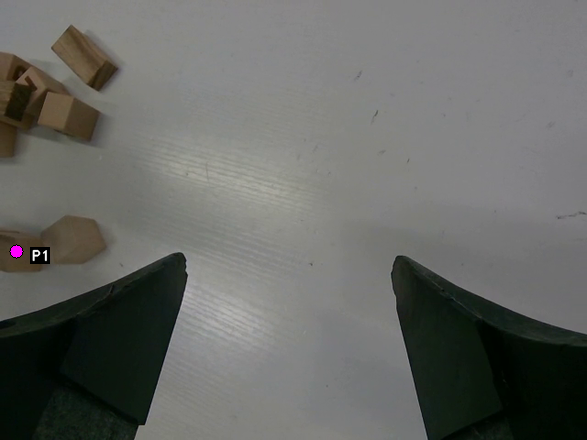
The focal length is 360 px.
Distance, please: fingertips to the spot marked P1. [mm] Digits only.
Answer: 274
